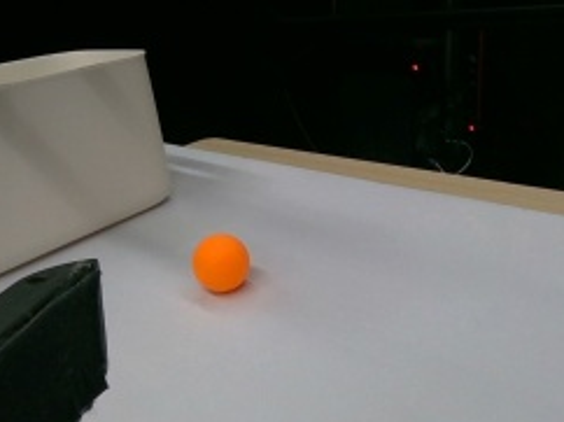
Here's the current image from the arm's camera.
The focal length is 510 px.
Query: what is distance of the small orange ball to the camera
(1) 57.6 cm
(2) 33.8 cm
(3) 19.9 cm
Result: 2
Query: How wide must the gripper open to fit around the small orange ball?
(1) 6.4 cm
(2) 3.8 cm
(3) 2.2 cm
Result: 2
